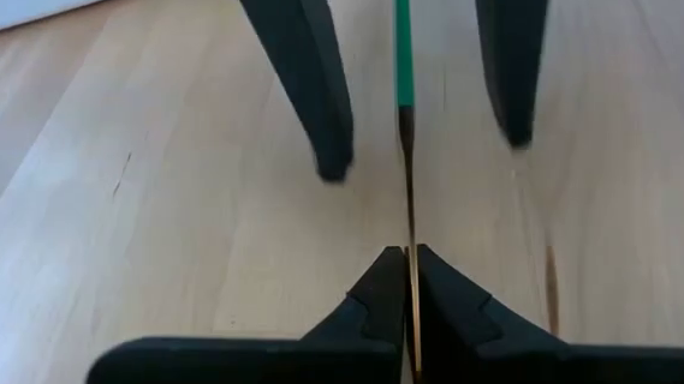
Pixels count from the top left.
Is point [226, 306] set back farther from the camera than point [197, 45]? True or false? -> false
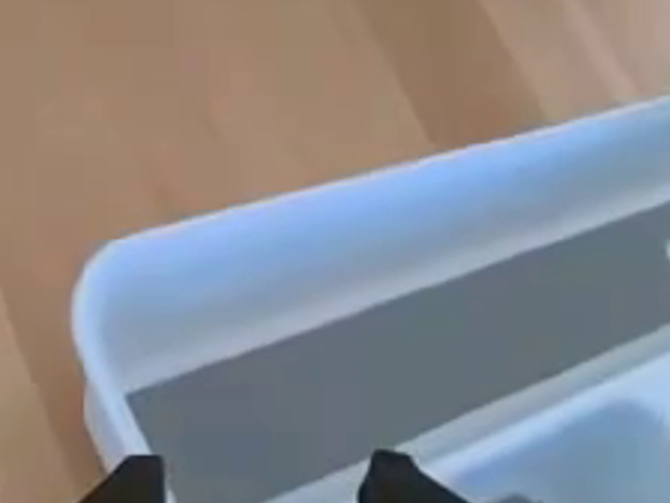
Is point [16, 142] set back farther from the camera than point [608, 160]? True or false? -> false
